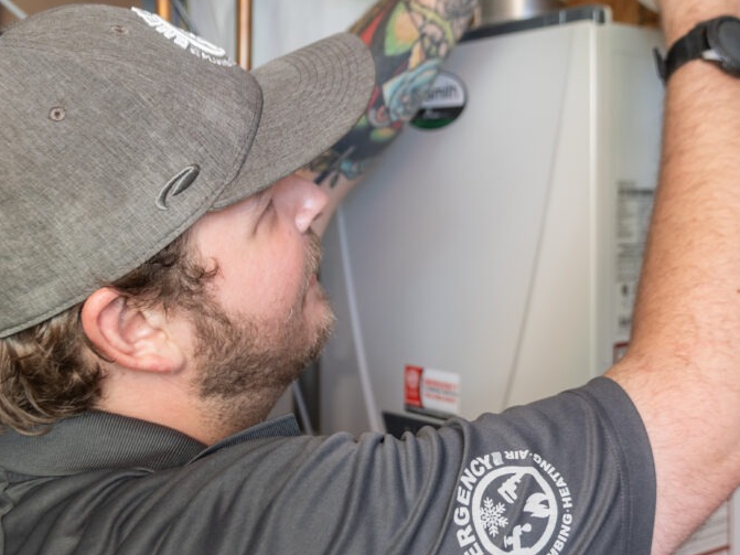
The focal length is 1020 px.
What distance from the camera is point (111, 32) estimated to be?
2.56ft

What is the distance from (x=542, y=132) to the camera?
1.13 meters

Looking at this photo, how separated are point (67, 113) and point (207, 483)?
0.91ft

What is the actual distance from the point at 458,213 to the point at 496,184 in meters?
0.08

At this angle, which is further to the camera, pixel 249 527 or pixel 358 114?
pixel 358 114

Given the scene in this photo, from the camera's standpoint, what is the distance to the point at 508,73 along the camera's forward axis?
45.8 inches

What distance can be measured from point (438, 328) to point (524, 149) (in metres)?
0.27

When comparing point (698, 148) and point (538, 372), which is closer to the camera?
point (698, 148)

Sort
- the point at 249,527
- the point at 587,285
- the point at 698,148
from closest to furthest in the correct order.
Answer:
the point at 249,527, the point at 698,148, the point at 587,285

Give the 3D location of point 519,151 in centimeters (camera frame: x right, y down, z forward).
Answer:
(17, -14, 115)

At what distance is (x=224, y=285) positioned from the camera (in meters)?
0.80

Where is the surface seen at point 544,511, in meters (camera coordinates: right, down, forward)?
(0.11, 0.15, 0.65)

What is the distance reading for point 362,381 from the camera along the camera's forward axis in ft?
4.70

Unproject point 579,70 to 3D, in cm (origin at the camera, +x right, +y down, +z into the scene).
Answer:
(23, -22, 108)

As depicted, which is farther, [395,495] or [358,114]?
[358,114]

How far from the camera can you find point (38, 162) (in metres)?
0.73

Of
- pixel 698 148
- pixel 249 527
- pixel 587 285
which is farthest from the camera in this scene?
pixel 587 285

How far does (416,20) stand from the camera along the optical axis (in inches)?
44.5

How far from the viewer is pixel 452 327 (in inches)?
49.8

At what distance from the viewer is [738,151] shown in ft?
2.57

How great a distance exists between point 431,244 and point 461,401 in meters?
0.20

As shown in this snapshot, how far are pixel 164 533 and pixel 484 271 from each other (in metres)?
0.63

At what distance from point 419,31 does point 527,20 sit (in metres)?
0.12
